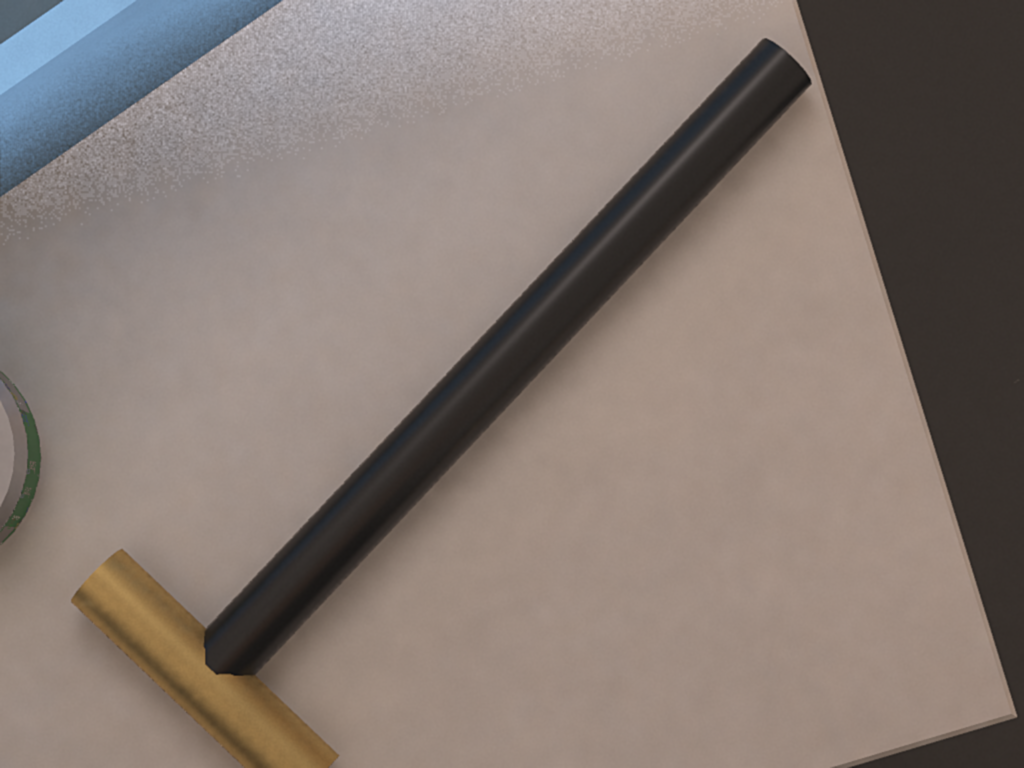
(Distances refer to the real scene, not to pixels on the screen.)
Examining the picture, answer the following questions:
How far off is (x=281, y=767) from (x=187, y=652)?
2.11 inches

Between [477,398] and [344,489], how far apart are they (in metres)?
0.059

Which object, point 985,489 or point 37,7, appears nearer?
point 37,7

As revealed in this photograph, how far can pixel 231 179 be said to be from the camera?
1.009 meters

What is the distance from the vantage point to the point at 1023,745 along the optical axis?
1.608 m

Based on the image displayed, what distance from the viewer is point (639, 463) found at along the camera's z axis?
3.281 feet

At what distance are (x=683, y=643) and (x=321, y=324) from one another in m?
0.180

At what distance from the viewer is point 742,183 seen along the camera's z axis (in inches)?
39.67

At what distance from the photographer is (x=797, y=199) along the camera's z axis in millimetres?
1007

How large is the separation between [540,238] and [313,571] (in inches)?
5.96

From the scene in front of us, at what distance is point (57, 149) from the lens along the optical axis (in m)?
1.000

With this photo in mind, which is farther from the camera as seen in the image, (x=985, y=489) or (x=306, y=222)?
(x=985, y=489)

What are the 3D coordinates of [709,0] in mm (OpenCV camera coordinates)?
(74, -144, 1013)

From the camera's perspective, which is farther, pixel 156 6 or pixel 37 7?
pixel 37 7

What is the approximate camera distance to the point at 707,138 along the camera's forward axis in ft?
3.226

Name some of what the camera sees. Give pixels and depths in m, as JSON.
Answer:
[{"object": "hammer", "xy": [424, 441], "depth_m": 0.976}]

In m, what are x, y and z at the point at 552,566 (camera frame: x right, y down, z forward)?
(0.015, 0.068, 0.997)

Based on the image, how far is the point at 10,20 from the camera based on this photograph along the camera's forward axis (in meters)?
1.012
